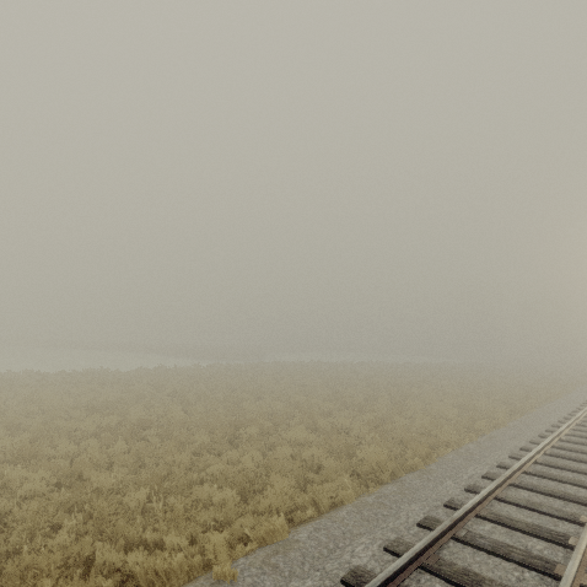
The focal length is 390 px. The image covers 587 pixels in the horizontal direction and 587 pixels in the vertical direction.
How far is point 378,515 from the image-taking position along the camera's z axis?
682 centimetres

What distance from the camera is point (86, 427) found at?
12035mm

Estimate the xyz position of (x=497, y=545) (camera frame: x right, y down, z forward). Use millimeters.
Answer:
(3004, 3775, 5651)

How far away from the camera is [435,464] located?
32.3 feet

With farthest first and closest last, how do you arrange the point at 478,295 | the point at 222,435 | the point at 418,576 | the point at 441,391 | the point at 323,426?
the point at 478,295
the point at 441,391
the point at 323,426
the point at 222,435
the point at 418,576

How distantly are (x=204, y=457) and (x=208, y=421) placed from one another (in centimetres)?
406

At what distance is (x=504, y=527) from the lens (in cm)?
636

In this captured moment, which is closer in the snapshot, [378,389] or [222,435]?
[222,435]

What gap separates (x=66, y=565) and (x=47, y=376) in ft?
66.7

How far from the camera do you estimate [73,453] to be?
10.00m

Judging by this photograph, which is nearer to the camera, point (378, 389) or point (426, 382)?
point (378, 389)

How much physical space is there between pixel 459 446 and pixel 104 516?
10.6 m

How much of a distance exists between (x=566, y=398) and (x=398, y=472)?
59.9 feet

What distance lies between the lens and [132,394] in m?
18.4

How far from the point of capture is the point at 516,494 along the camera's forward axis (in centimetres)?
781

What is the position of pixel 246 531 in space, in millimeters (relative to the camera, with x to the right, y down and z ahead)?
(-790, 3979, 6083)

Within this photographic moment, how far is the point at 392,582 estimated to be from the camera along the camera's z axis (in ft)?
14.9

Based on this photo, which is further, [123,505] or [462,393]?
[462,393]

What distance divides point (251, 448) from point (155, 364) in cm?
3134

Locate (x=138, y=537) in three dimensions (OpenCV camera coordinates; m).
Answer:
(-2.62, 4.14, 6.05)

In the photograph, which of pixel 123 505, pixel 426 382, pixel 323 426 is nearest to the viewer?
pixel 123 505

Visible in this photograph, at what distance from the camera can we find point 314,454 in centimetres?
1001
